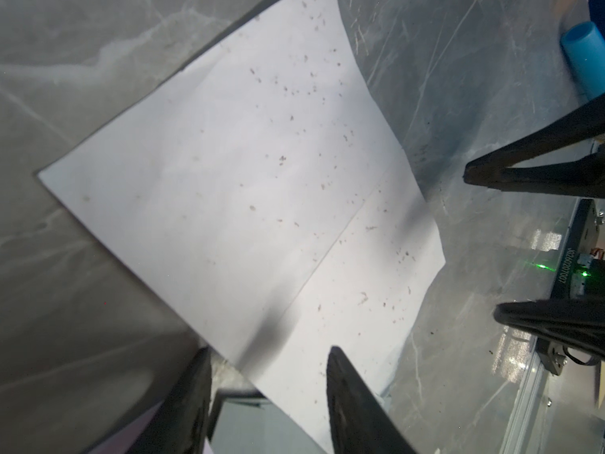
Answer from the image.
> Where does the blue cylinder sit, left or right, with respect to the gripper?
right
> What distance along the pointing axis separates the jaws from the blue cylinder (inches)?
8.9
> In this camera frame, is the blue cylinder above or below where the gripper is pointing, i.e. should it move up or down?
up
